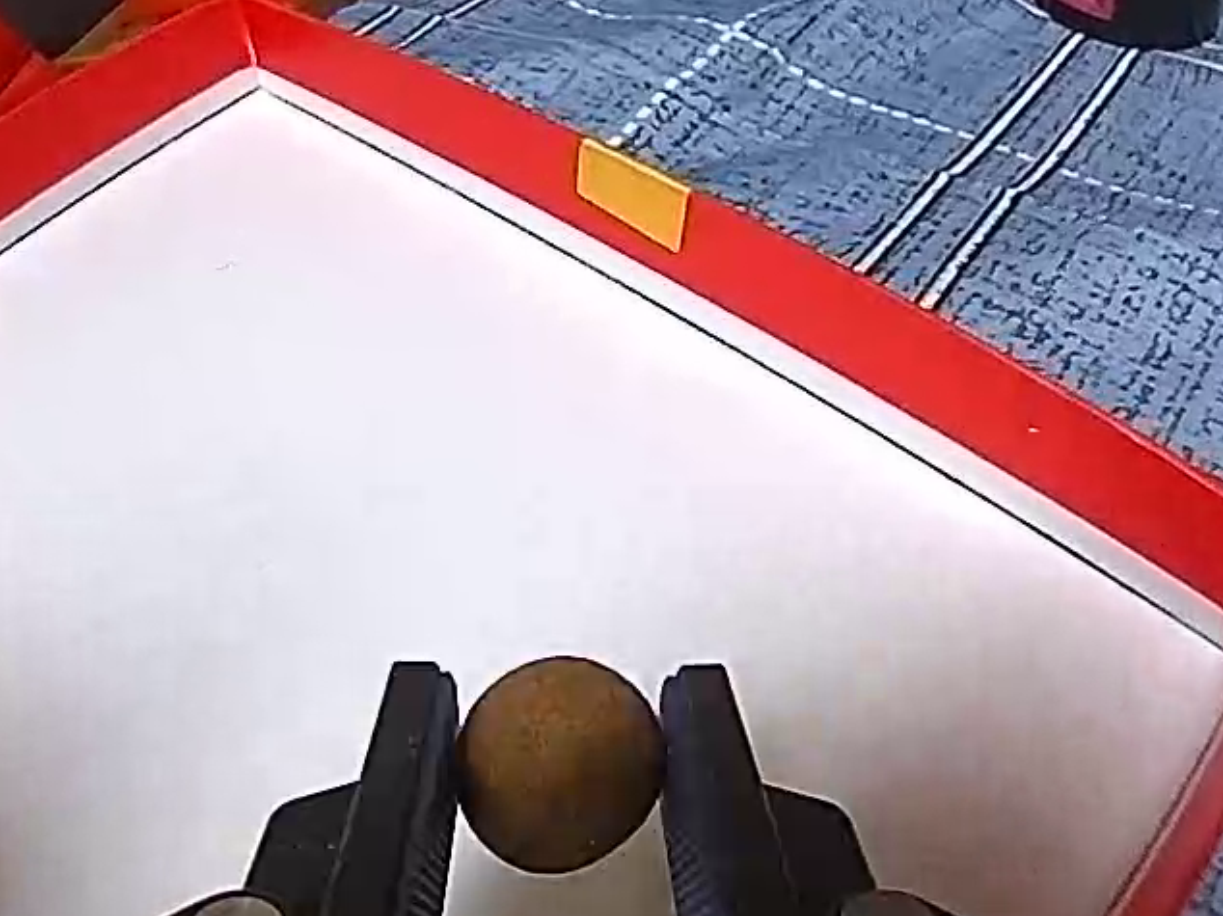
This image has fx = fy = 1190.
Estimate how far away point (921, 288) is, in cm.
22.2
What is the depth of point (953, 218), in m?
0.235
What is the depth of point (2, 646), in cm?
18.2
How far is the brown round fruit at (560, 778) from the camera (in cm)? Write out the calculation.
Actual span ≈ 2.2 cm
Endpoints: (560, 656), (560, 874)
Apparent span = 874 - 656 = 218 px
Depth = focal length · actual span / apparent span = 1190 · 2.2 / 218 = 12.0 cm
